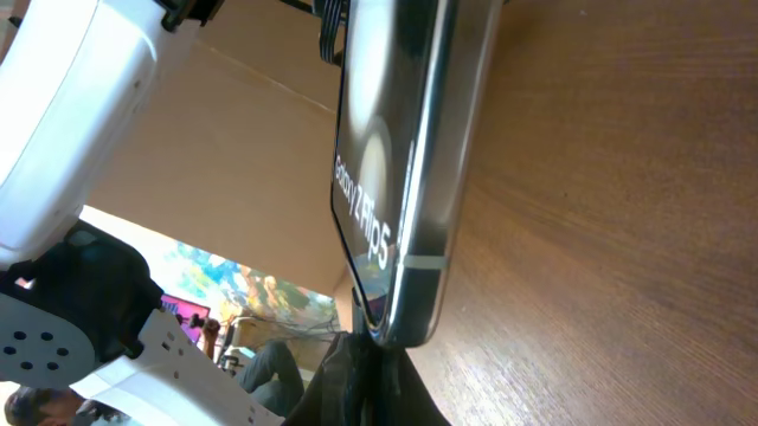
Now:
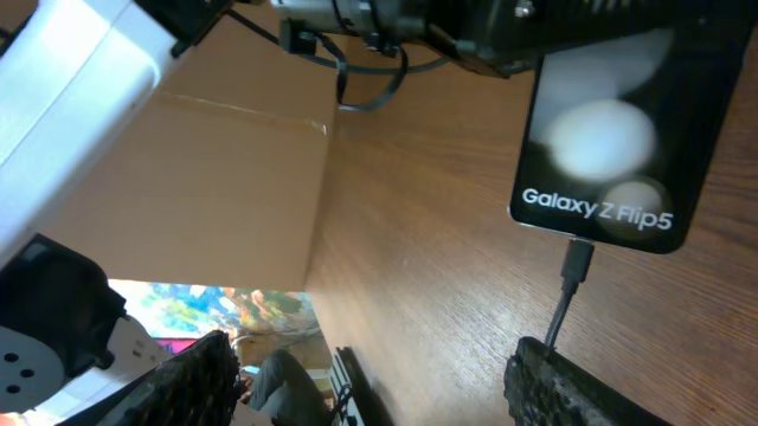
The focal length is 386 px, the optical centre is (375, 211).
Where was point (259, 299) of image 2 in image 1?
[271, 286]
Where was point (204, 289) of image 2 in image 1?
[223, 261]
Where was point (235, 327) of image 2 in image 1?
[240, 305]
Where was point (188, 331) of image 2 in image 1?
[197, 297]
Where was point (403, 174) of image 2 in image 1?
[482, 221]
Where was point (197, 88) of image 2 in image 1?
[293, 79]
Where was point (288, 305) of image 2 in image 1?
[295, 299]
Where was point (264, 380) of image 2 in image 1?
[257, 367]
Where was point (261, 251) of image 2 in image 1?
[303, 247]
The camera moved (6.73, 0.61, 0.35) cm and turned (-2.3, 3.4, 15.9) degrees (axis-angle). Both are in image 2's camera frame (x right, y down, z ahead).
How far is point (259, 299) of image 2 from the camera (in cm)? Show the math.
Match in image 1: (271, 286)
Lens distortion: small
Without the rotation = (271, 286) rotated by (2.3, -3.4, -15.9) degrees = (270, 300)
Disparity in x = 270 - 259 = 11 px
Pixels from centre = 270 - 375 = -105 px
Depth = (focal length * move right - pixels from centre * move ahead) / disparity = (386 * 6.73 - (-105) * 0.35) / 11 = (2597.78 - (-36.75)) / 11 = 2634.53 / 11 = 239.5 cm
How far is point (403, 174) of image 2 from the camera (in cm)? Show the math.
Match in image 1: (482, 221)
Lens distortion: small
Without the rotation = (482, 221) rotated by (2.3, -3.4, -15.9) degrees = (455, 179)
Disparity in x = 455 - 403 = 52 px
Pixels from centre = 455 - 375 = 80 px
Depth = (focal length * move right - pixels from centre * move ahead) / disparity = (386 * 6.73 - 80 * 0.35) / 52 = (2597.78 - 28) / 52 = 2569.78 / 52 = 49.4 cm
